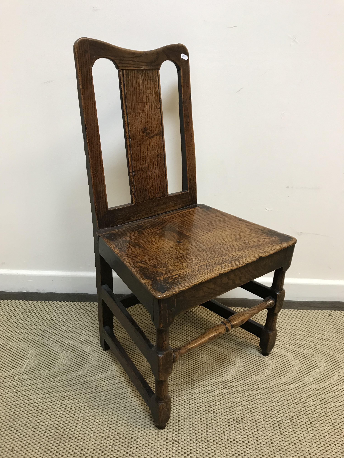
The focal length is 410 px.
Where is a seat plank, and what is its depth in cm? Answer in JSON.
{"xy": [190, 247], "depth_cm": 105.3}
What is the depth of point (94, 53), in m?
1.027
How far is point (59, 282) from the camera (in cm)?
158.1
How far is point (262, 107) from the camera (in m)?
1.338
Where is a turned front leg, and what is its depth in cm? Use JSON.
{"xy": [162, 382], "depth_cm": 101.2}
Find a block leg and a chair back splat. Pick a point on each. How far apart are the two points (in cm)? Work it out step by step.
Block leg: at (103, 306), depth ≈ 124.5 cm
Chair back splat: at (137, 131), depth ≈ 115.2 cm
Difference in the image plane ≈ 52.7 cm
Depth difference = 124.5 − 115.2 = 9.3 cm
Total distance = √(difference in the image plane² + depth difference²) = √(52.7² + 9.3²) = 53.5 cm
